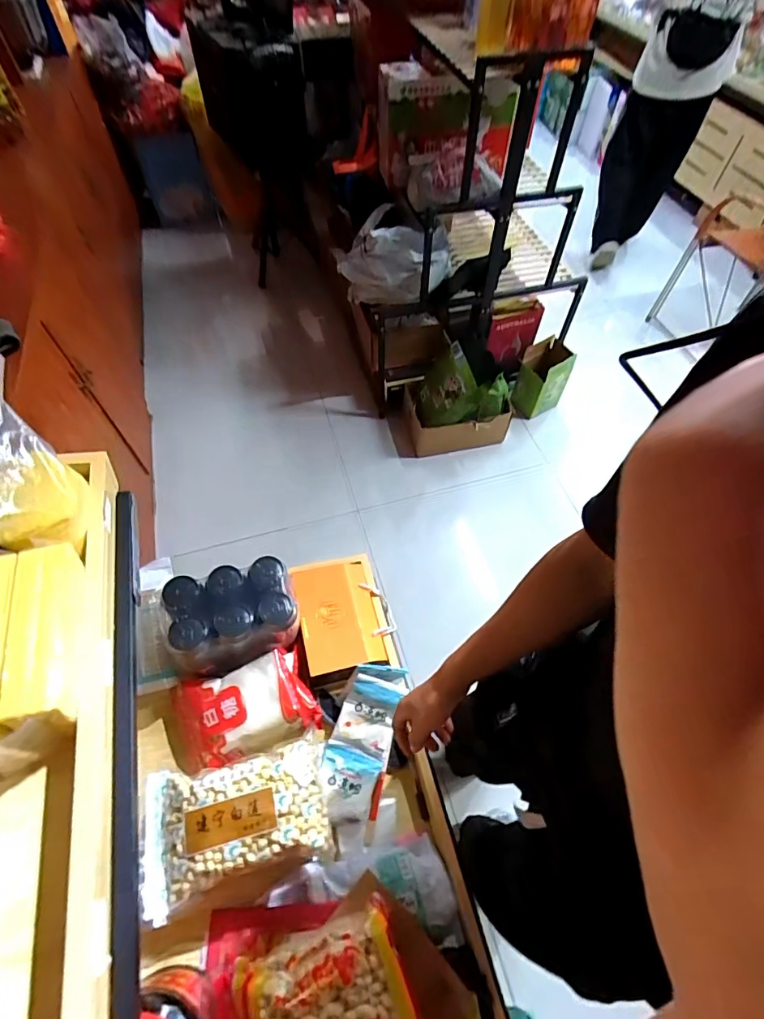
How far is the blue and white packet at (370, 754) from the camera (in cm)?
73.8
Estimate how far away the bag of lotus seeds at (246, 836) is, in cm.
59.2
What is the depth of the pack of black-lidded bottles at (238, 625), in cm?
75.6
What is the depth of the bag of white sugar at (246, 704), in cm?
73.3
